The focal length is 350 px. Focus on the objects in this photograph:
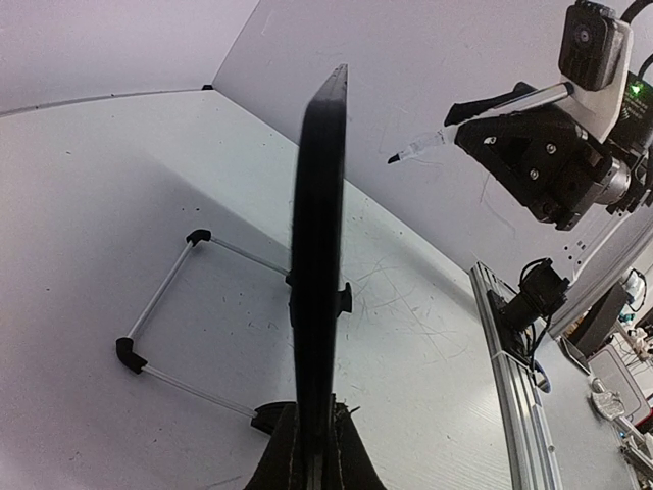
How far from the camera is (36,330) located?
0.163 metres

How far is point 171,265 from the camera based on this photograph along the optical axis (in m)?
0.278

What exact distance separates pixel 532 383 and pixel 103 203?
0.646 metres

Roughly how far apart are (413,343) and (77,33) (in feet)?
1.920

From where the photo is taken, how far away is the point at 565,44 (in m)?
0.160

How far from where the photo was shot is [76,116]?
347 mm

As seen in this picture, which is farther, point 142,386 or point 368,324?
point 368,324

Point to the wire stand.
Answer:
[160, 289]

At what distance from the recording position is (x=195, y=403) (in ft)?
0.651

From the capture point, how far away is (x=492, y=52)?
22.00 inches

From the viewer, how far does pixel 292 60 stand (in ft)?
2.198

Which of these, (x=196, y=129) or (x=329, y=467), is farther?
(x=196, y=129)

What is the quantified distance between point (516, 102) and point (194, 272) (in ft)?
0.914

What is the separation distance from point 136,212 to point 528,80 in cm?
71.1

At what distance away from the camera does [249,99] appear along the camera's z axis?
72.5 centimetres

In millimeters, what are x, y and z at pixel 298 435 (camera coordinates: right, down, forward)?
(-4, 45, 70)

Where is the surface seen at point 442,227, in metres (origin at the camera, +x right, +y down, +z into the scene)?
(0.273, -0.026, 0.730)

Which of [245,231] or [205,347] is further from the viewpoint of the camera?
[245,231]
